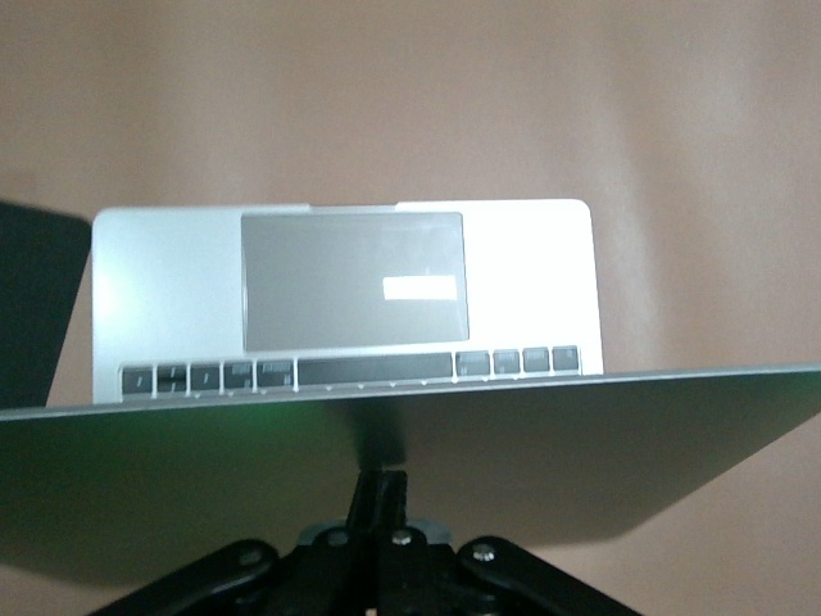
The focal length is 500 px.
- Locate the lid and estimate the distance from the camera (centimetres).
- (386, 436), 14.4 cm
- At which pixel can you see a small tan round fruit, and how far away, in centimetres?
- I don't see any small tan round fruit in this image.
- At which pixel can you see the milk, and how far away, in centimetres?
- I can't spot any milk.
